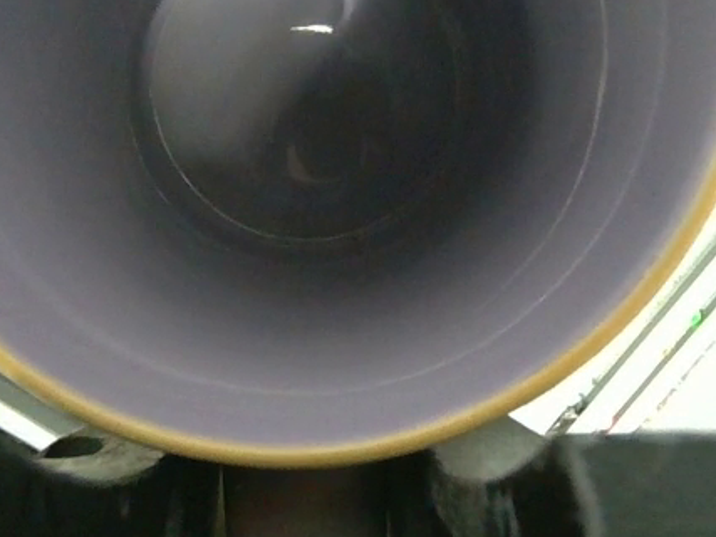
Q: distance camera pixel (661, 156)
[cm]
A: ~8.0 centimetres
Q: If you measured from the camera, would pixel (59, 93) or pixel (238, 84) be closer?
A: pixel (59, 93)
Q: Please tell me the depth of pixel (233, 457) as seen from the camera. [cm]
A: ~7.1 centimetres
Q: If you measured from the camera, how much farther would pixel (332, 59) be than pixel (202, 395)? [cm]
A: ~8.7 centimetres
